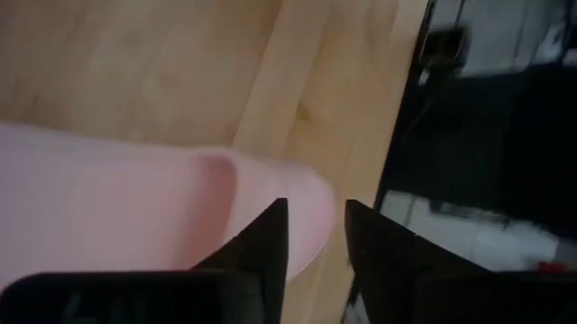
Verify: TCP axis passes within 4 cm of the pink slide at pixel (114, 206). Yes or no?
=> no
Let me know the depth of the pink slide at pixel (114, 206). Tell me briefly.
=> The depth is 13.1 cm.
